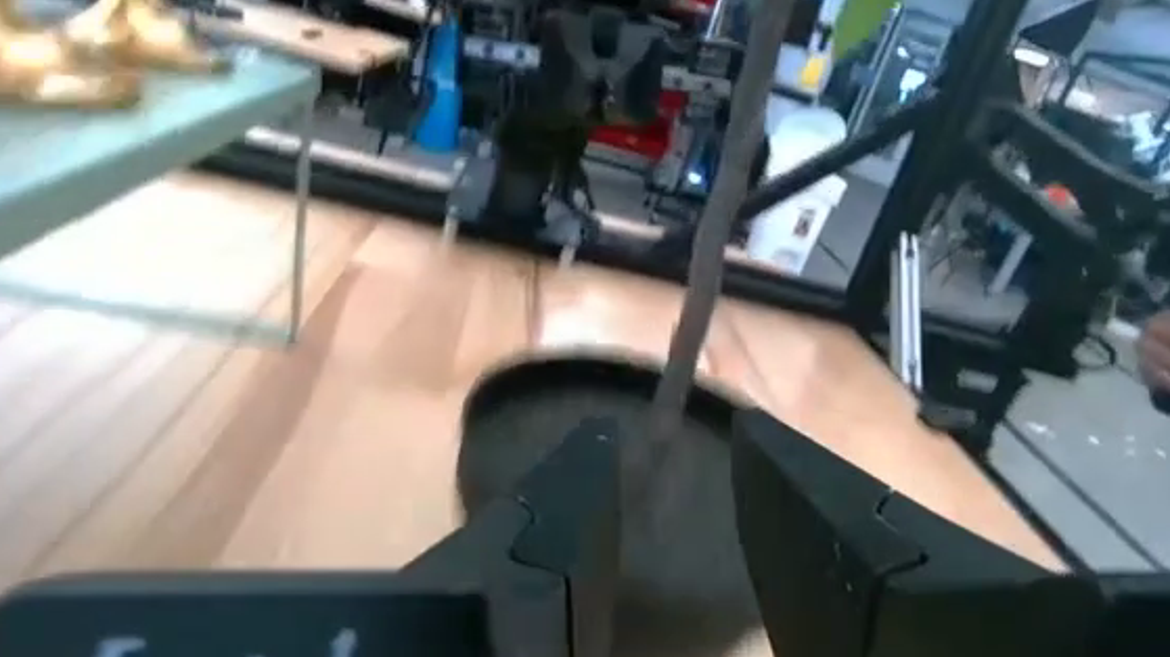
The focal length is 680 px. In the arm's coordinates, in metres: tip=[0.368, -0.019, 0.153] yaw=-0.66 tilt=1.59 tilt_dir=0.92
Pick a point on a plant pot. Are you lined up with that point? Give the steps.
Plant pot: at (685, 618)
Where the gripper would land if lowered vertically: below the image
Offset right in the image ~ 0.025 m
Offset up in the image ~ 0.036 m
Image right, in the arm's axes = (cos(yaw), sin(yaw)) = (cos(-0.66), sin(-0.66)) = (0.790, -0.613)
Image up, in the arm's axes = (-sin(yaw), cos(yaw)) = (0.613, 0.790)
Move = offset right * image right + offset up * image up = 0.025 * (0.790, -0.613) + 0.036 * (0.613, 0.790) = (0.042, 0.013) m
Target = tip + move = (0.368, -0.019) + (0.042, 0.013) = (0.410, -0.006) m
Distance to move = sqrt(0.042**2 + 0.013**2) = 0.044 m
Lined up (within 0.02 m)? 0.044 >= 0.02, so no
